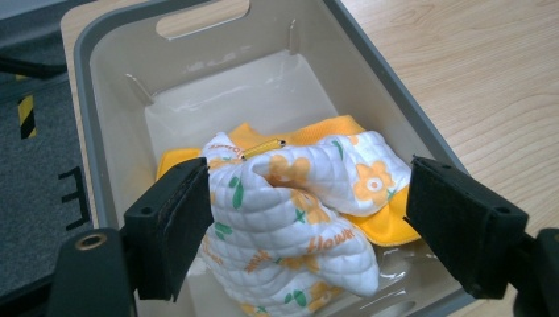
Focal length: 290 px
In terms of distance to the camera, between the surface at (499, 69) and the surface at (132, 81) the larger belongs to the surface at (499, 69).
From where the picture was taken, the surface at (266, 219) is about 134 millimetres away.
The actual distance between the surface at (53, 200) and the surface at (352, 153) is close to 1036 millimetres.
